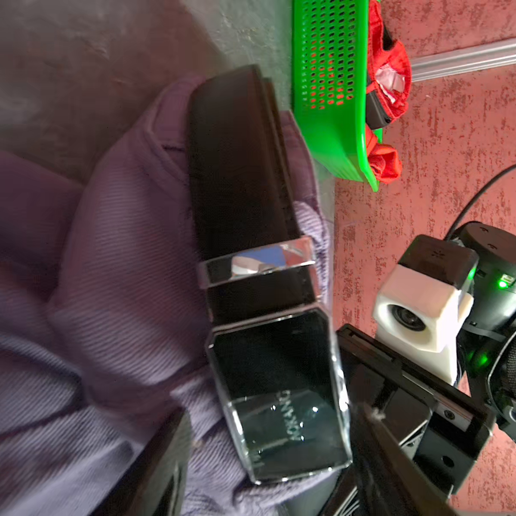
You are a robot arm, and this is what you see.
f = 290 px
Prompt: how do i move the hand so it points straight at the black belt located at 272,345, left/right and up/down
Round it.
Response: 0 cm to the right, 2 cm up.

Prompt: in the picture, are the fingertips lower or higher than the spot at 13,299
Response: Lower.

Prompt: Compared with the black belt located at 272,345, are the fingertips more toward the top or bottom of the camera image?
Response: Bottom.

